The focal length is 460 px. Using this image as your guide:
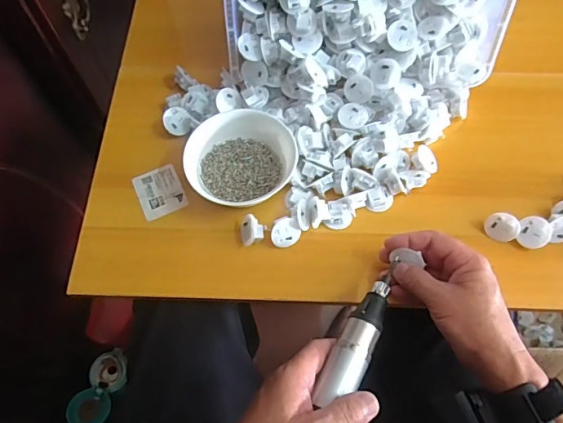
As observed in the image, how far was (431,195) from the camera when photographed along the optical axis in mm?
514

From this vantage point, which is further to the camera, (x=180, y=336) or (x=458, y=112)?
(x=458, y=112)

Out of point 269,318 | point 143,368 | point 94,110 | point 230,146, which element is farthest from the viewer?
point 269,318

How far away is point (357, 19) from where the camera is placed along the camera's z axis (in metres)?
0.484

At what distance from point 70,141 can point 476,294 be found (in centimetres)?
56.6

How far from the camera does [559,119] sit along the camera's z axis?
54.4 centimetres

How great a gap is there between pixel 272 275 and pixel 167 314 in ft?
0.391

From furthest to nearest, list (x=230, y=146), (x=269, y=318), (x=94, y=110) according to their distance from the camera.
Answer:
(x=269, y=318)
(x=94, y=110)
(x=230, y=146)

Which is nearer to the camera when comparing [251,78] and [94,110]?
[251,78]

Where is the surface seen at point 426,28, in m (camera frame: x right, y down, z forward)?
(0.158, -0.199, 0.500)

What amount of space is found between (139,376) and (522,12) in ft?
2.185

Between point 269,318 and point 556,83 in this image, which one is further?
point 269,318

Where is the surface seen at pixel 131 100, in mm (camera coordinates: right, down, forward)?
(-183, -135, 560)

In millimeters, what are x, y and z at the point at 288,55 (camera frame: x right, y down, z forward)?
(8, -171, 501)

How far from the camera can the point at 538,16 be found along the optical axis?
61.7 centimetres

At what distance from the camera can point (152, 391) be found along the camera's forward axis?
1.488ft

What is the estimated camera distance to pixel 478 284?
0.391m

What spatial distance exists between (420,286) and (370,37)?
271 mm

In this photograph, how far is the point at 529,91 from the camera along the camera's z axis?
560 mm

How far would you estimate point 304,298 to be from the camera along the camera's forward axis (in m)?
0.469

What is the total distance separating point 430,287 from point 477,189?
173 mm

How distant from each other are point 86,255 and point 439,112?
419mm

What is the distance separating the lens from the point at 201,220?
0.503 metres
